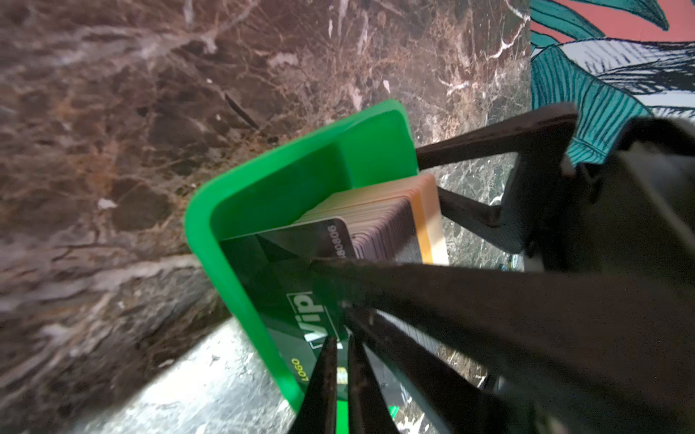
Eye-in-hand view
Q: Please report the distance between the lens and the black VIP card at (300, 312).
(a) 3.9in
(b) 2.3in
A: (a)
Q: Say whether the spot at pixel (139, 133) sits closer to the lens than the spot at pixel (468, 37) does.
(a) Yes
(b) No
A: (a)
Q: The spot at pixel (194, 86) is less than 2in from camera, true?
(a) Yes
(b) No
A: (b)
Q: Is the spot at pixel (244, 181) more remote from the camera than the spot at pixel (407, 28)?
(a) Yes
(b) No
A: (b)
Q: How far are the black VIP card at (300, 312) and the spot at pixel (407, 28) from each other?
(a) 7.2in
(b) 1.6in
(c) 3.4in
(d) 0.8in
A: (a)
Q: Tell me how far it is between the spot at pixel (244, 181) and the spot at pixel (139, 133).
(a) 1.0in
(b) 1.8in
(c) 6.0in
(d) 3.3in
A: (b)
